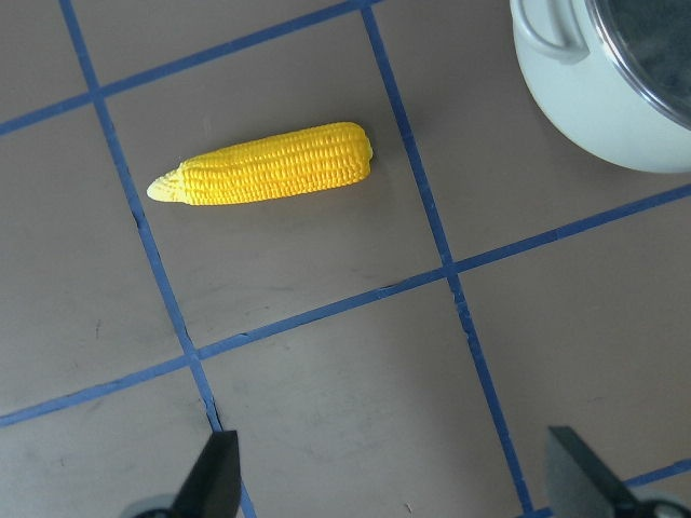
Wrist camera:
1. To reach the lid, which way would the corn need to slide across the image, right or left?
right
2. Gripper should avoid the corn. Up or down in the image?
down
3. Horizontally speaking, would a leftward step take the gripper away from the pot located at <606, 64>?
yes
